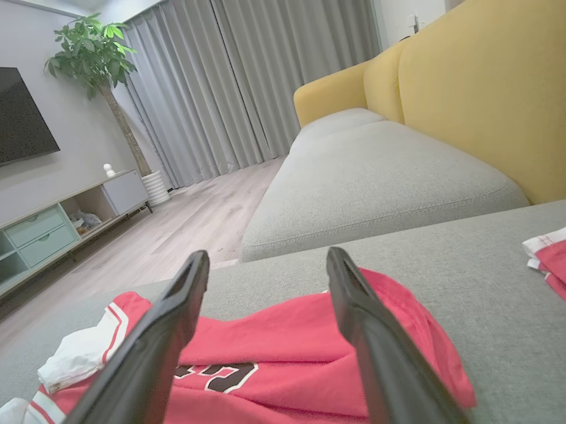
How much is the distance from point (465, 351) to point (542, 165)? Give it in cm. Return JSON. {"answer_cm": 46.6}
how much farther is point (312, 145) compared to point (443, 237)
Give it in cm. Return JSON. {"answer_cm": 100.7}
Say the depth of point (210, 406). Give it in cm. Return JSON. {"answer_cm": 18.4}
how far point (312, 145) from point (370, 35)
Give it in cm. Return JSON. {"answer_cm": 255.2}
Could you estimate how far point (465, 351) is from the camera? Give it in cm. Return JSON. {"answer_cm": 19.7}
